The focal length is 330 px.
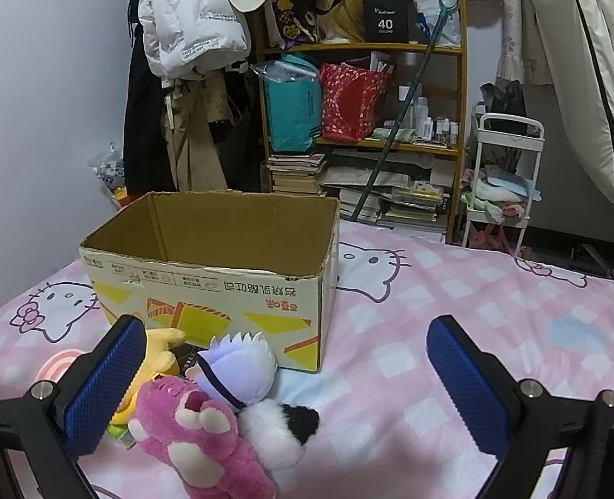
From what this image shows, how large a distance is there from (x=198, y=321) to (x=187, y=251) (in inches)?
6.44

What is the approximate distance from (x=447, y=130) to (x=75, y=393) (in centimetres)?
114.2

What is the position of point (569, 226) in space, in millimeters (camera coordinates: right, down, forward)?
(1137, -70, 1110)

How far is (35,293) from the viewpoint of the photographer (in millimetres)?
394

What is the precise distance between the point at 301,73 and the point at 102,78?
78.1 centimetres

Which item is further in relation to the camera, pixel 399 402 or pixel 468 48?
pixel 468 48

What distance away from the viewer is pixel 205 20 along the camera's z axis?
2.312 feet

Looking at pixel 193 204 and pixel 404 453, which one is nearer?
pixel 404 453

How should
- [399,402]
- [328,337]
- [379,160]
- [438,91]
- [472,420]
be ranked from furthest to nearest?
[438,91], [379,160], [328,337], [399,402], [472,420]

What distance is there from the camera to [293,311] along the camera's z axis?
0.255 m

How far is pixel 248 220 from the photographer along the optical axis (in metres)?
0.381

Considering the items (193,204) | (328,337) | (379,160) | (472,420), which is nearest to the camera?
(472,420)

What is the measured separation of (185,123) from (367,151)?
64.1cm

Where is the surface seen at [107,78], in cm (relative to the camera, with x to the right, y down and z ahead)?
(-77.5, -65.7, 100.3)

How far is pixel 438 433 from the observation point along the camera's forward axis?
23.3 centimetres

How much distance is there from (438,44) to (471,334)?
2.844 ft

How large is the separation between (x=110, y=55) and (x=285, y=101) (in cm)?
75.6

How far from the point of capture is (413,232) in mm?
1138

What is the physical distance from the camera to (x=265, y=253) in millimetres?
398

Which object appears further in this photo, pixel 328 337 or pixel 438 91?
pixel 438 91

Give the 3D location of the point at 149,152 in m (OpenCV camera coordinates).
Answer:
(-0.548, -0.331, 1.036)

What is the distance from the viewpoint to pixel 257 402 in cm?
23.8

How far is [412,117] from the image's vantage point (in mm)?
1020
